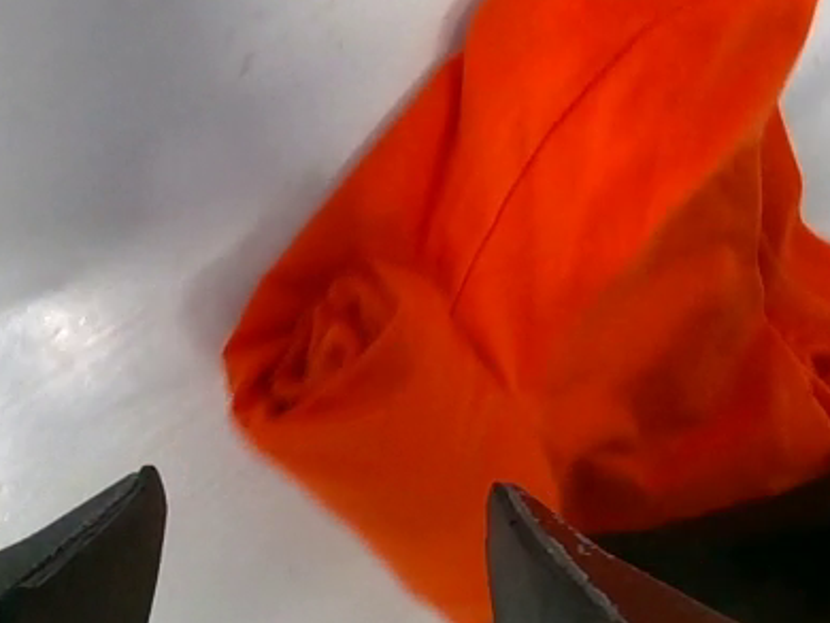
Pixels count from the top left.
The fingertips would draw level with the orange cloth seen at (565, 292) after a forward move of 9 centimetres.
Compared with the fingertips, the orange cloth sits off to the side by 6 centimetres to the right.
